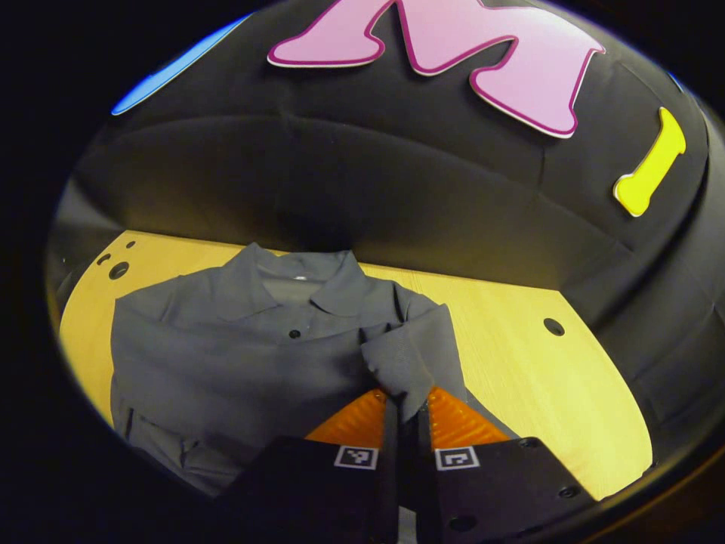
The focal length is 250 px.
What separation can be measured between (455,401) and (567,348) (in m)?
0.344

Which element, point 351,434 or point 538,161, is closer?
point 351,434

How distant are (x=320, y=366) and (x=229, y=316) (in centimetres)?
14.0

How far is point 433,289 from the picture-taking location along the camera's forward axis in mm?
379

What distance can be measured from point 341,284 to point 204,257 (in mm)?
260

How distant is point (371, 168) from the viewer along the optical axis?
249mm

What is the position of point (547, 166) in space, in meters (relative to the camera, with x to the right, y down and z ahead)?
(0.219, -0.154, 0.206)

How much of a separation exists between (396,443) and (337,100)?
0.965 ft

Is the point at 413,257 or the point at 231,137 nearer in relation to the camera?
the point at 231,137

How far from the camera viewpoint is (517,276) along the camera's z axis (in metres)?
0.396

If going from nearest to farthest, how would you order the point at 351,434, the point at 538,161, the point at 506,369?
the point at 351,434
the point at 538,161
the point at 506,369

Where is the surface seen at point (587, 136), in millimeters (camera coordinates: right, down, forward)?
(263, -202, 152)

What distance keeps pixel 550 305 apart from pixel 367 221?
0.410 metres

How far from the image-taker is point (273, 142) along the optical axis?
22.2cm

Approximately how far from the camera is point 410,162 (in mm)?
238

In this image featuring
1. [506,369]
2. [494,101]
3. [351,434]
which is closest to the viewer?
[351,434]

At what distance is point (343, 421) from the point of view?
0.097 m

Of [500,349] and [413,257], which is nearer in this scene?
[500,349]

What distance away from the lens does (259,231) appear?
0.349 meters

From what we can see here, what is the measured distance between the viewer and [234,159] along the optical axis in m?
0.237

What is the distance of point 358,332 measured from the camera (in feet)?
0.857

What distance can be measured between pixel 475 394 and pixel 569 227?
0.327 m

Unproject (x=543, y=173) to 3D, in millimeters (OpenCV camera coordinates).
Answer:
(217, -146, 215)
